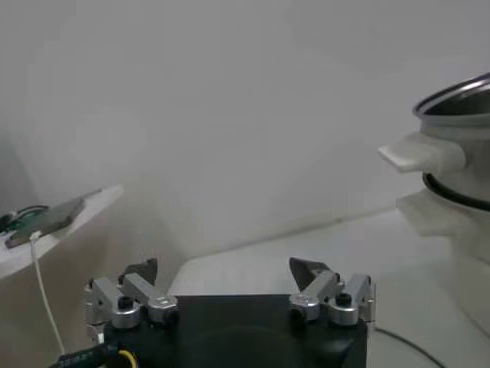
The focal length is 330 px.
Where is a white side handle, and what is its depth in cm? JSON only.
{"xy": [425, 153], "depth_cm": 26.8}
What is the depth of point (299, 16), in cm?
56.6
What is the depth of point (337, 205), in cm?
64.7
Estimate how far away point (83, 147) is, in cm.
71.3
